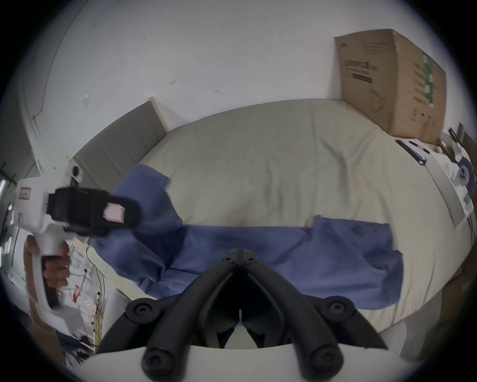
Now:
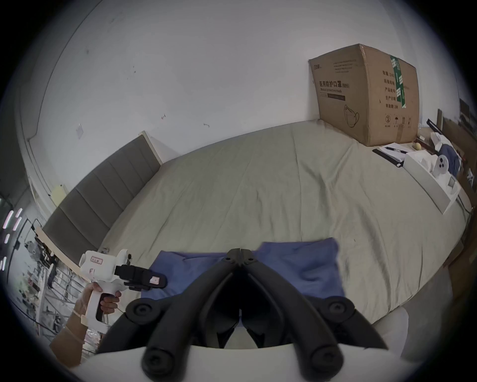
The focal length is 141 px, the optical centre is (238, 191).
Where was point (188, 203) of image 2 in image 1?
[190, 169]
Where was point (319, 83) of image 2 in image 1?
[344, 62]
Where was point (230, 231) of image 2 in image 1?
[231, 202]
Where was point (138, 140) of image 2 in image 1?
[145, 106]
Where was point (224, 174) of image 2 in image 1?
[232, 141]
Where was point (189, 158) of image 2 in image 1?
[198, 125]
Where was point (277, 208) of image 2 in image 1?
[289, 182]
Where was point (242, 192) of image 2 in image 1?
[250, 161]
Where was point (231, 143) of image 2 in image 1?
[243, 112]
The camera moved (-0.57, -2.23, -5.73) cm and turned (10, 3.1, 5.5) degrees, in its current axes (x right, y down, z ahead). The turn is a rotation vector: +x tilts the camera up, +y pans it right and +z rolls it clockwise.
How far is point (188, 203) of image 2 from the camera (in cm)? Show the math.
Same point in image 1: (190, 169)
Lens distortion: small
Corrected for the turn = (190, 169) rotated by (-10, -3.1, -5.5) degrees = (181, 199)
Shift in x = 181 − 188 = -7 px, too small to triangulate
Depth by eye ≈ 54.8 cm
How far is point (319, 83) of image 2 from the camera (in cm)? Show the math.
Same point in image 1: (344, 62)
Lens distortion: too large to triangulate
Depth by eye ≈ 71.9 cm
